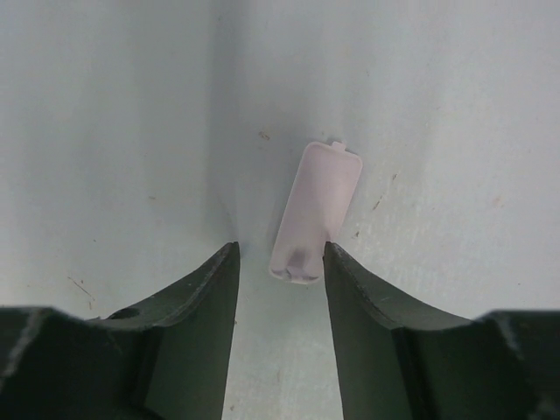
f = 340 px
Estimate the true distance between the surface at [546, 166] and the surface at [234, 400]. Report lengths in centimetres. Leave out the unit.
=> 19
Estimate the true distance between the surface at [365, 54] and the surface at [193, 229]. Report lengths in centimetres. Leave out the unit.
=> 11
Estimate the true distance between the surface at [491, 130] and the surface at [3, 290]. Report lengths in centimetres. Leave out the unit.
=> 23
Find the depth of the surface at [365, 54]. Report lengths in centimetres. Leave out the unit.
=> 14
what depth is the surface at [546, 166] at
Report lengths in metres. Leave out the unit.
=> 0.15
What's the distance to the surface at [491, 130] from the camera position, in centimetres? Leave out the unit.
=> 15
